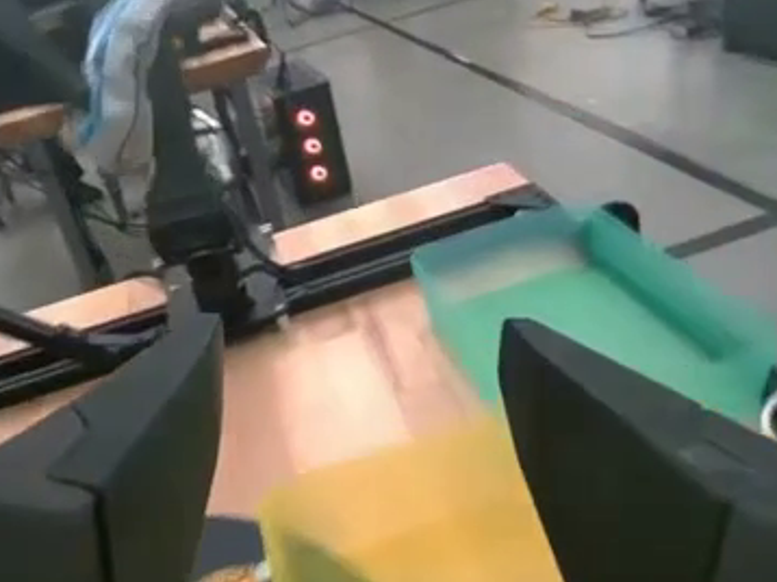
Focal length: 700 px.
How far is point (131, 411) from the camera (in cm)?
7.0
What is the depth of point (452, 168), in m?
3.007
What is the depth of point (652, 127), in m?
2.906
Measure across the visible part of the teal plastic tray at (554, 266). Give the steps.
Physical span: about 26.7 cm
Edges: (427, 296), (773, 325)
Span in the image = sqrt((773 - 427)^2 + (325 - 296)^2) = 347 px
